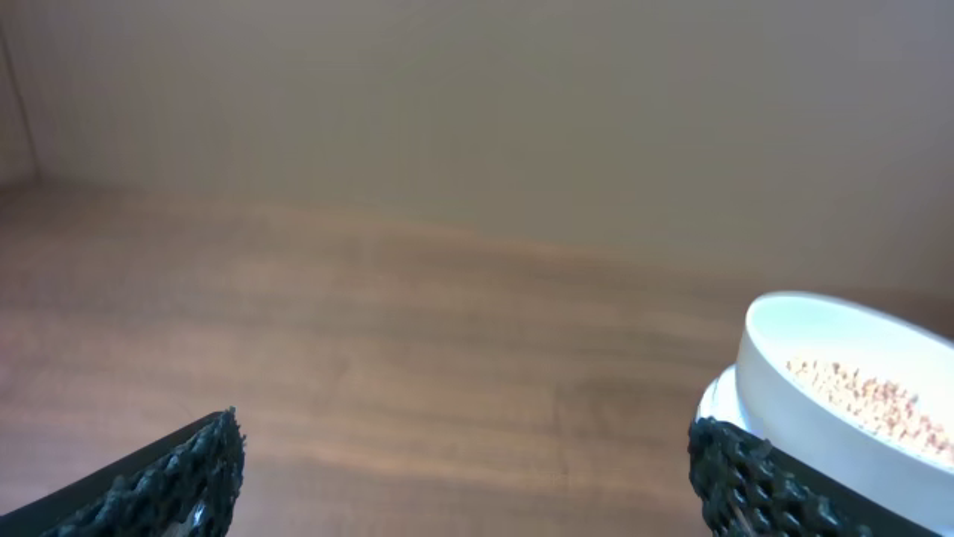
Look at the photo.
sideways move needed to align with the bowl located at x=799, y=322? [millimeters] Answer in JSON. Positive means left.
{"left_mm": -243}

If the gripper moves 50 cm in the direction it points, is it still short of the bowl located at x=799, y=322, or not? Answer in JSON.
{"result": false}

